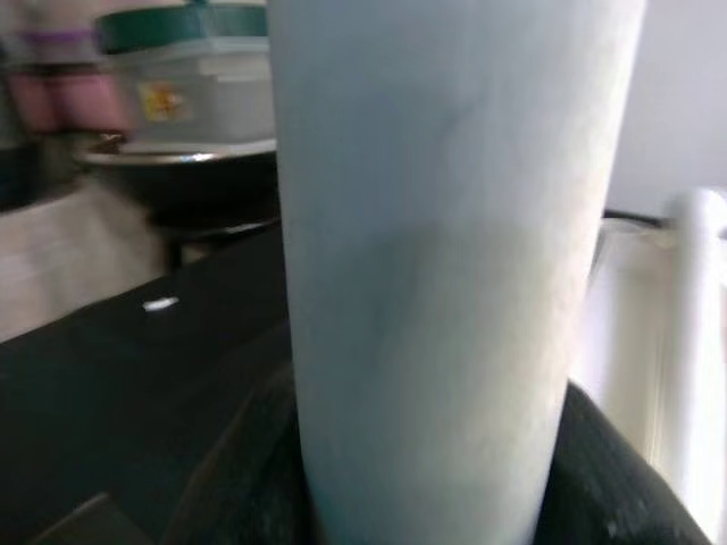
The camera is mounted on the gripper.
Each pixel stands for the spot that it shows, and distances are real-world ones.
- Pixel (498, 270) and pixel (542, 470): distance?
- Around 2.9 centimeters, point to point.
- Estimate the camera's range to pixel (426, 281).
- The depth is 5.2 centimeters.
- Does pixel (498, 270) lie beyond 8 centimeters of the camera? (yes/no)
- No
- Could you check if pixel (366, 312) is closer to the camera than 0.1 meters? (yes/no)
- Yes
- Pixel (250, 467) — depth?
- Approximately 5.9 centimeters.
